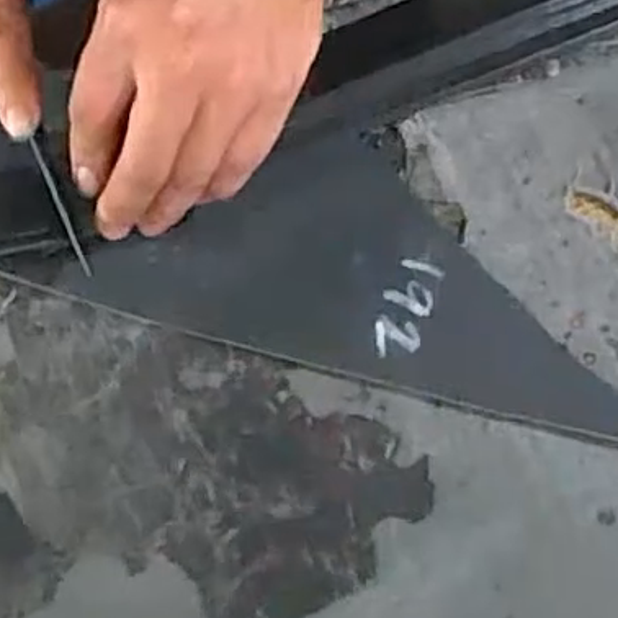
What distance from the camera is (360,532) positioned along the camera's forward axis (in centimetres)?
39.6

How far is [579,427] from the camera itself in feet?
1.324

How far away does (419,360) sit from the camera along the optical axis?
0.409 m

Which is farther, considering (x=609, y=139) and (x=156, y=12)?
(x=609, y=139)

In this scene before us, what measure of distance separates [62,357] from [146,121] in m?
0.114

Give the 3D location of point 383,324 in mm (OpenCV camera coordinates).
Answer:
(32, 7, 412)

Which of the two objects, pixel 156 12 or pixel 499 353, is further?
pixel 499 353

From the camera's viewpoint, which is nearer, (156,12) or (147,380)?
(156,12)

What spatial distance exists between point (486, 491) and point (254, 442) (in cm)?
9.9

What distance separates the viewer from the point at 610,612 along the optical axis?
1.267 ft

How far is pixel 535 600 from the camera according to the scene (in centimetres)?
38.4

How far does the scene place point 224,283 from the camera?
0.416 metres

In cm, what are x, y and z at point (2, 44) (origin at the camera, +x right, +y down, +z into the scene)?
(-11.8, -10.1, 37.4)

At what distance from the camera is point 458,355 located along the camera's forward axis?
40.9 cm

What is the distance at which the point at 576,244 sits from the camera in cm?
42.2

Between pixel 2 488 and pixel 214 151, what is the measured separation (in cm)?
16.4

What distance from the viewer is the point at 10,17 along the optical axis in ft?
1.223

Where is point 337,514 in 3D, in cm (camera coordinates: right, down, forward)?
(1.2, 8.5, 39.8)

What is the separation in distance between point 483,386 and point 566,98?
14.0 cm

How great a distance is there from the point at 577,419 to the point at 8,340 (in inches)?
9.61

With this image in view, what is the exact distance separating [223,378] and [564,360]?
0.146 meters
